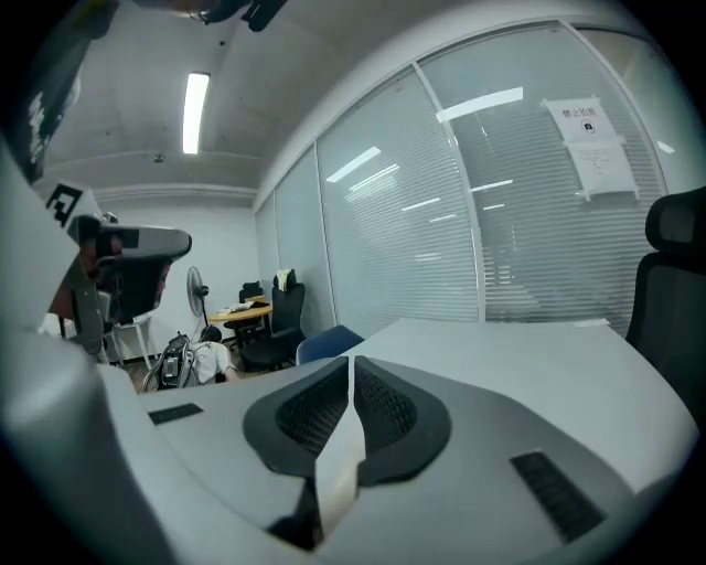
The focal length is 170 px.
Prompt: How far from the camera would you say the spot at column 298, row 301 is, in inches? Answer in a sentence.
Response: The spot at column 298, row 301 lies at roughly 59.7 inches from the camera.

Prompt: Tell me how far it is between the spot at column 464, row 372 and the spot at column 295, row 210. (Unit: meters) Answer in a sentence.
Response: The real-world distance between the spot at column 464, row 372 and the spot at column 295, row 210 is approximately 1.919 meters.

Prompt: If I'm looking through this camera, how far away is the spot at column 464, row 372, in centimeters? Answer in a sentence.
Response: The z-distance from the camera to the spot at column 464, row 372 is 36.3 centimeters.

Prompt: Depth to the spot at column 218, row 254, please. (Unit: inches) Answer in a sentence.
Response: Relative to the camera, the spot at column 218, row 254 sits at a depth of 101.6 inches.

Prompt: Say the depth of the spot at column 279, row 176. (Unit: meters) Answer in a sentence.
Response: The z-distance from the camera to the spot at column 279, row 176 is 1.893 meters.

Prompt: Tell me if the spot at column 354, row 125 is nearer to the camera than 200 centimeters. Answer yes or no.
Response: Yes.

